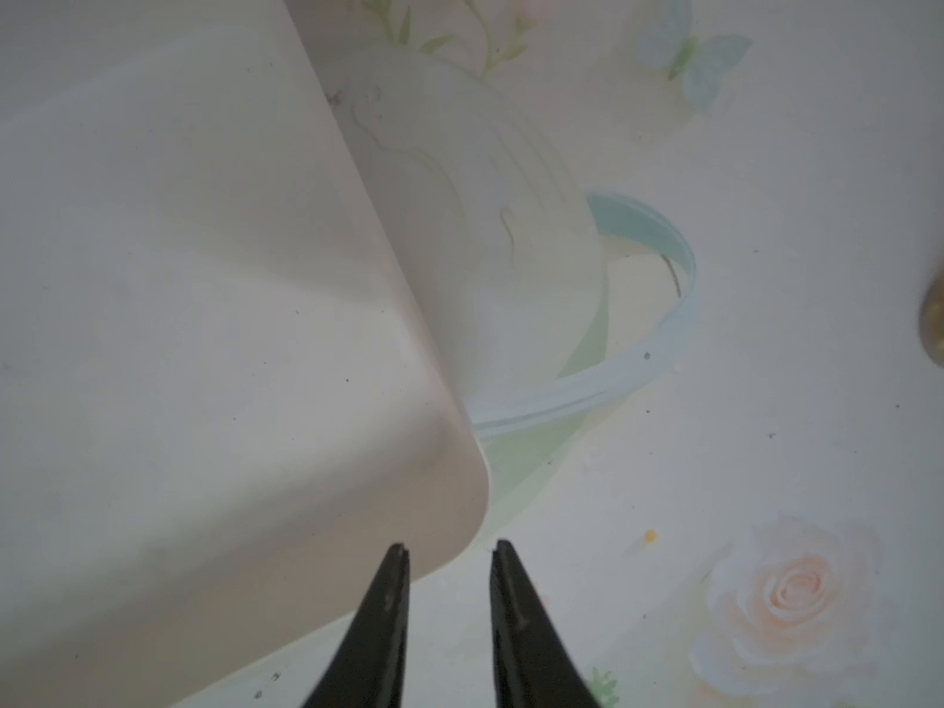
gripper pushed 10 cm where it points... still short of the smooth white tray @ 184,426?
Answer:
Nope.
Is the target, the smooth white tray @ 184,426, left or right of where the fingers are?
Answer:
Left.
